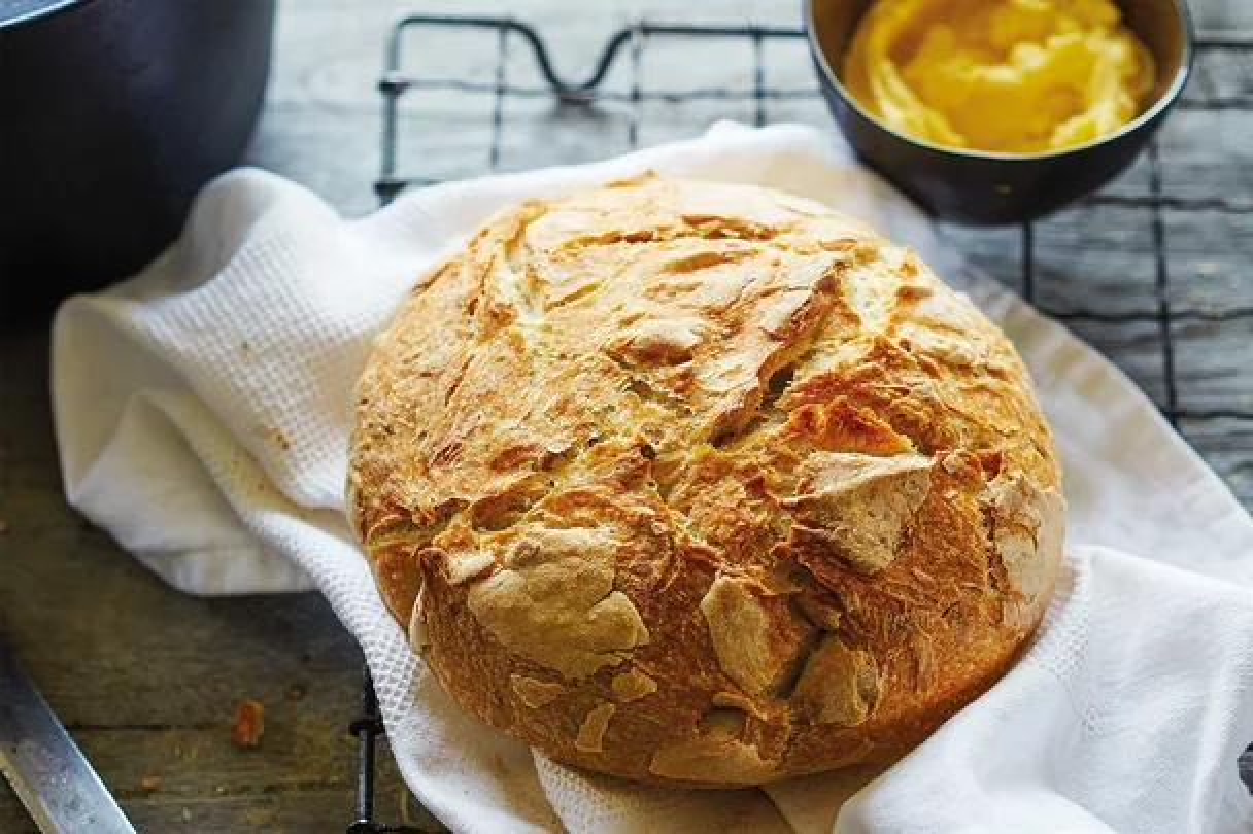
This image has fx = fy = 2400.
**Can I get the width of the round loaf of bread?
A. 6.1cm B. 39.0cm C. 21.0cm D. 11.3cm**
C. 21.0cm

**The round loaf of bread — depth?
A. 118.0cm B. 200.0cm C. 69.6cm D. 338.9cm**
C. 69.6cm

